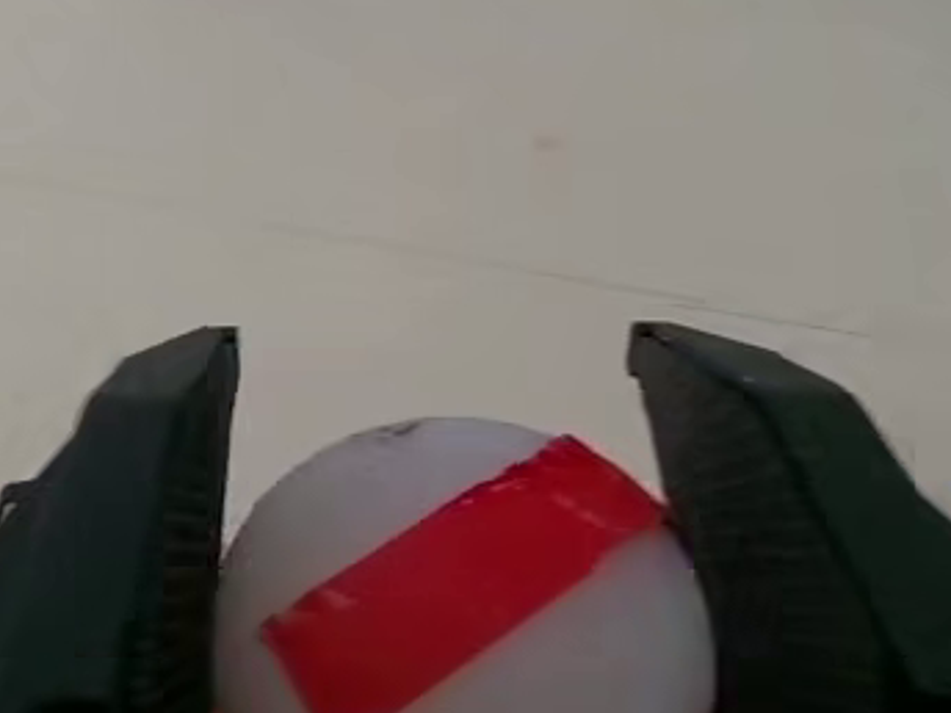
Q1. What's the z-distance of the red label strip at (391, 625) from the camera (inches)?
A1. Roughly 3.0in.

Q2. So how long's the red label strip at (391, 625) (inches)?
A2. Roughly 1.2in at its longest.

